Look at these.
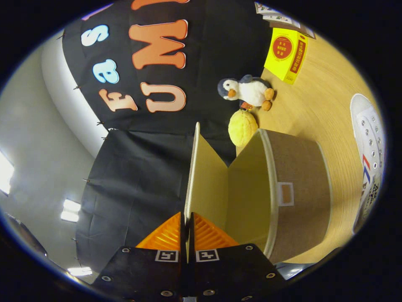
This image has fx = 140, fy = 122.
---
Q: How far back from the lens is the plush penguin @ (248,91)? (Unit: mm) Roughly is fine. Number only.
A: 453
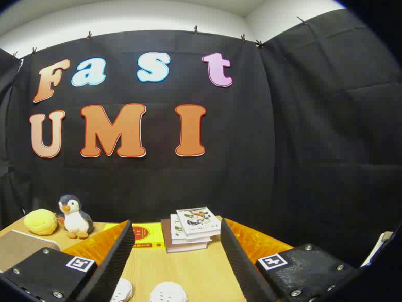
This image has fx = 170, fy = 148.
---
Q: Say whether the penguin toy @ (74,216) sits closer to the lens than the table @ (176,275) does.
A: Nope.
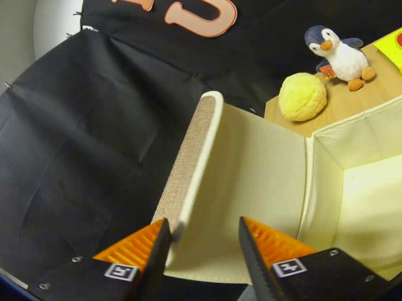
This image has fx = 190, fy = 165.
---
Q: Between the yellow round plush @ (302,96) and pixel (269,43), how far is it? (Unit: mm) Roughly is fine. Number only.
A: 389
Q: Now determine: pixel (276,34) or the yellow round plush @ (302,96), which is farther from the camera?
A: pixel (276,34)
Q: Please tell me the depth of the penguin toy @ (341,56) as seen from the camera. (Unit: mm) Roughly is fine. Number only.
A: 329
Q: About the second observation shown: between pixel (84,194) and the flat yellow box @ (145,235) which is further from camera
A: pixel (84,194)
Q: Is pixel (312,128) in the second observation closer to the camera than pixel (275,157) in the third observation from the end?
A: Nope.
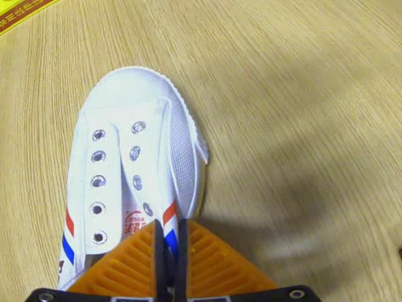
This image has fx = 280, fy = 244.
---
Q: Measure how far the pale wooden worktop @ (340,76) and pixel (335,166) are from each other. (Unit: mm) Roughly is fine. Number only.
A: 83
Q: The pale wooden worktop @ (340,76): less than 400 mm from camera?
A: Yep.
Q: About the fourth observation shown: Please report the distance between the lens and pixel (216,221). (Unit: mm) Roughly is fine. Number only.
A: 173
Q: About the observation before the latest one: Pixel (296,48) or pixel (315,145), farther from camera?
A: pixel (296,48)
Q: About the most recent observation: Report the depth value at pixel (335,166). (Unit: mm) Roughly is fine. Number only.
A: 170
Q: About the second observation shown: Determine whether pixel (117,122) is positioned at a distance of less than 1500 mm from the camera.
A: Yep.
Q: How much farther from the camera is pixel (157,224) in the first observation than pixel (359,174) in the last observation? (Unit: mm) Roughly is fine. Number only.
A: 666
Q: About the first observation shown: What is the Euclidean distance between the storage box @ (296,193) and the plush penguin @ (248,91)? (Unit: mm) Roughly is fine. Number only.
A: 441
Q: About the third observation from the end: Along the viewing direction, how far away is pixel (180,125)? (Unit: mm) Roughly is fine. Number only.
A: 873
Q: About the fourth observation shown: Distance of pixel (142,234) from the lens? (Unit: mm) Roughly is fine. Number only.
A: 133
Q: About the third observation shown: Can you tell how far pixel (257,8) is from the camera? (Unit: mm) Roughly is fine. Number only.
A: 483
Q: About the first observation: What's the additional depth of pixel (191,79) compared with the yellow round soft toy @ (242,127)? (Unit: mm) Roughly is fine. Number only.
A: 134
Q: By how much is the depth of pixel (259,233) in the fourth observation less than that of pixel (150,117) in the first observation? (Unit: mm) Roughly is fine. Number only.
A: 877
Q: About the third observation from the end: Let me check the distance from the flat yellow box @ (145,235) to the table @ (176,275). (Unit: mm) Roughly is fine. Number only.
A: 235
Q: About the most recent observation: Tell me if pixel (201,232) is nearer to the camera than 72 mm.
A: Nope.
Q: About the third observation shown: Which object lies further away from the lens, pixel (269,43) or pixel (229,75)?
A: pixel (229,75)
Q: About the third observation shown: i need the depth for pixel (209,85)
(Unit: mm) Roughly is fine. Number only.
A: 977
